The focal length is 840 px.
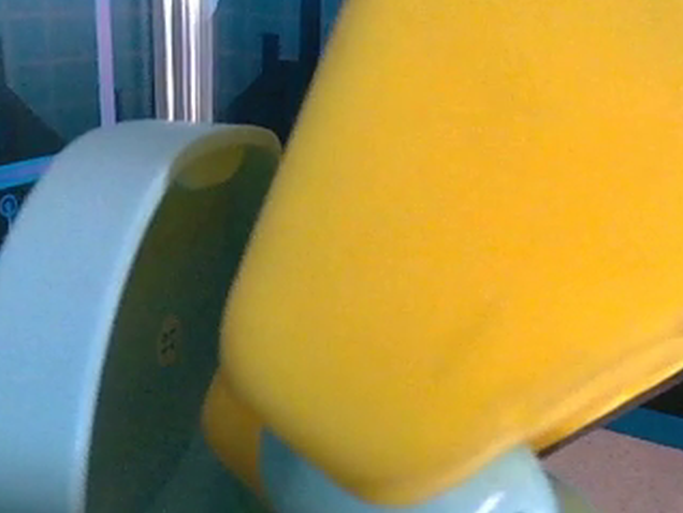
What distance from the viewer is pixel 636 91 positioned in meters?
0.040

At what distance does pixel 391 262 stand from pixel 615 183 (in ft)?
0.039

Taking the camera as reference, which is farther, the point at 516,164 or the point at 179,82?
the point at 179,82

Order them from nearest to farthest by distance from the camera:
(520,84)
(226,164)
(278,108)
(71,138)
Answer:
(520,84)
(226,164)
(71,138)
(278,108)

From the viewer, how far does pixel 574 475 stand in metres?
0.560

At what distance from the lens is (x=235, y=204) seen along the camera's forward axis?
7.1 centimetres

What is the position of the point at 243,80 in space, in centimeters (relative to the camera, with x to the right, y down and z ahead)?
(-8.8, -15.9, 77.4)

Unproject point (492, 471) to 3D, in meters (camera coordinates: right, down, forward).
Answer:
(0.009, 0.013, 0.049)

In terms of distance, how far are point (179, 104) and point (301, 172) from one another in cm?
76.2

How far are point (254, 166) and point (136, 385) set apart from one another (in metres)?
0.022

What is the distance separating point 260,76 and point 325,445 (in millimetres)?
741

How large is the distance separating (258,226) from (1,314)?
1.5 cm

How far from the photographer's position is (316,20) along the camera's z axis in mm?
722

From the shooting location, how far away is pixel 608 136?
4.0cm

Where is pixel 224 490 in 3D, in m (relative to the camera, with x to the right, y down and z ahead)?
(-0.010, 0.020, 0.073)

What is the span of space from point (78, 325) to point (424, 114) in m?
0.022

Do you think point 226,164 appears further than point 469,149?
Yes

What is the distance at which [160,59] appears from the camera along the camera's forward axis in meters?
0.766

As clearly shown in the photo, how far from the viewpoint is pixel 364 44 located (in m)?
0.044

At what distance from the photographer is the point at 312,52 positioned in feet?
2.400

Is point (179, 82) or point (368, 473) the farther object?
point (179, 82)

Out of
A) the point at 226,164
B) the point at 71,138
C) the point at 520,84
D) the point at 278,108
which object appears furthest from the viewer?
the point at 278,108

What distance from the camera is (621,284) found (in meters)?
0.041
